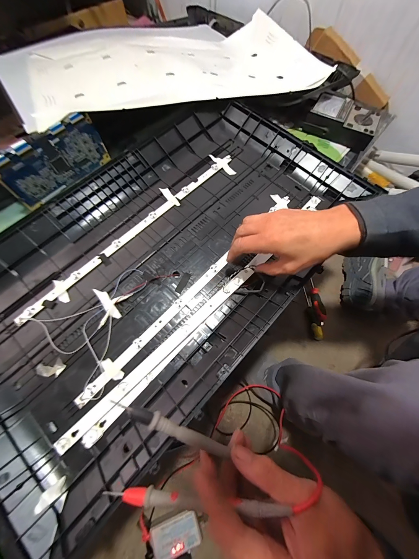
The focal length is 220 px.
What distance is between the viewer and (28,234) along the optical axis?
0.38 m

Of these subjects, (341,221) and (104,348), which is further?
(104,348)

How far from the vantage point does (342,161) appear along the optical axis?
56.6cm

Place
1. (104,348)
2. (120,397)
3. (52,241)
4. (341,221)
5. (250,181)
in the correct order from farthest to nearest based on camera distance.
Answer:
(250,181) > (52,241) > (104,348) > (120,397) > (341,221)

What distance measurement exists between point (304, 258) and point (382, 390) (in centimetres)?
15.6

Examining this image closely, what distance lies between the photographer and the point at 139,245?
1.326 feet

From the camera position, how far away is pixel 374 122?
0.54 metres

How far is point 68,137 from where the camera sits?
415 mm

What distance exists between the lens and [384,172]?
2.378 ft

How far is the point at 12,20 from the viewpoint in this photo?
73.5cm

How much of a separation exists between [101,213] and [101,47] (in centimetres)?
50.1

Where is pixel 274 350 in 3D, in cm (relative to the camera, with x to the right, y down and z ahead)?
(18.6, 20.5, 64.0)

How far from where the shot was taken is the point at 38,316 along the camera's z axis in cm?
35.3

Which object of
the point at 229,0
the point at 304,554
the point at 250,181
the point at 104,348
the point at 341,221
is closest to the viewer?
the point at 304,554

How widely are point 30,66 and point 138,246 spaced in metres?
0.57

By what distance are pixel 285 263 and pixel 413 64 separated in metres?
0.82

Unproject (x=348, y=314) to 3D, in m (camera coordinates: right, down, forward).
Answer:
(0.418, 0.105, 0.672)

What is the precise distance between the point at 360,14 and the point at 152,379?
3.288 feet

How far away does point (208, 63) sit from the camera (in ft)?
1.93

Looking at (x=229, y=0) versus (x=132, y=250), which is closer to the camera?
(x=132, y=250)

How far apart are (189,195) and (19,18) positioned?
0.95 meters

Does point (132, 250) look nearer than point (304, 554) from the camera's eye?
No

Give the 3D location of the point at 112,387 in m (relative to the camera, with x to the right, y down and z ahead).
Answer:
(-0.136, 0.152, 0.313)
